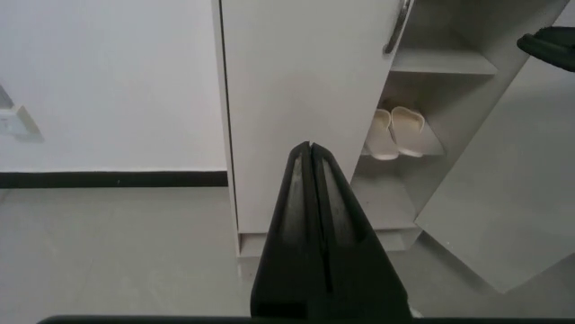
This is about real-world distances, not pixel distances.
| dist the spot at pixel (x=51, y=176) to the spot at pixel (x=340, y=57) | 1056 millimeters. |
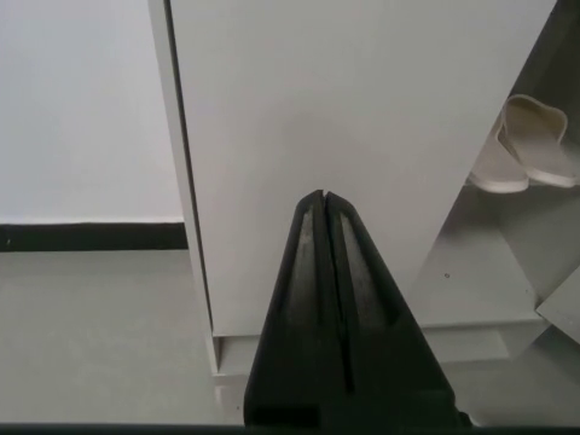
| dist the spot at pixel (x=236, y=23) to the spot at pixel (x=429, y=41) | 136 millimeters. |
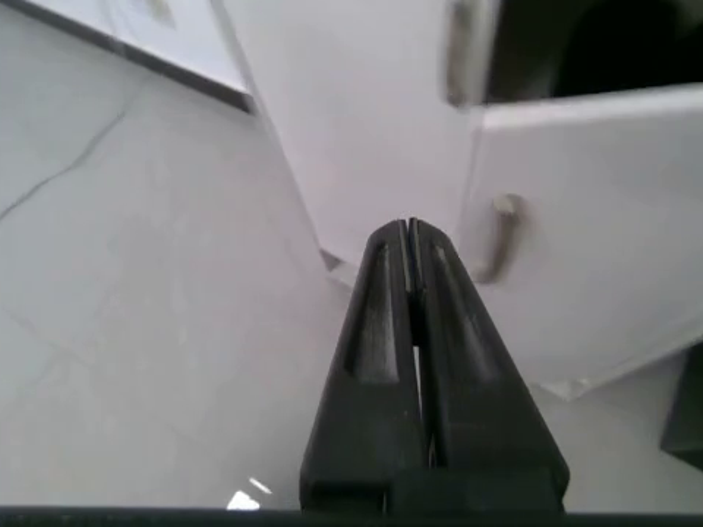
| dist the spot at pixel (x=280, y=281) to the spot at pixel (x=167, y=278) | 308 millimeters. |
